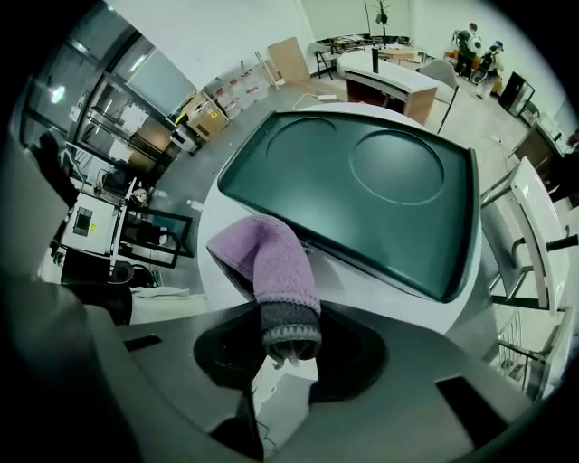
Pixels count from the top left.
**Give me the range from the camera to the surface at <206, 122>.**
Roughly 64.4 in from the viewpoint.

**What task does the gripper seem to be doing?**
Possibly wiping a tray with a cloth.

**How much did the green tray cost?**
The photo can't show what the tray cost.

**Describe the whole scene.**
A gripper holds a purple and grey cloth in front of a dark green tray on a round white table. Around it is a bright room with desks, chairs, cardboard boxes and assorted equipment. A few people are in the background on the right, and there are large glass panels on the left.

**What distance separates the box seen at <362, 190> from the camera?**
About 3.8 in from the camera.

